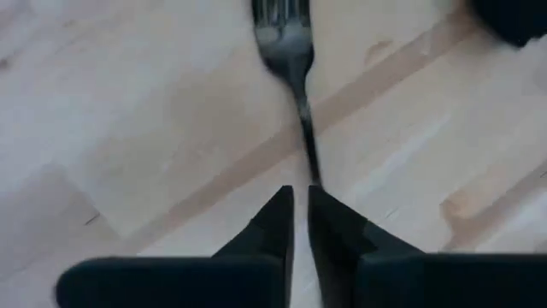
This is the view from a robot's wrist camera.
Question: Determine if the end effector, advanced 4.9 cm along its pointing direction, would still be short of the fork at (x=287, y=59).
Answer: No

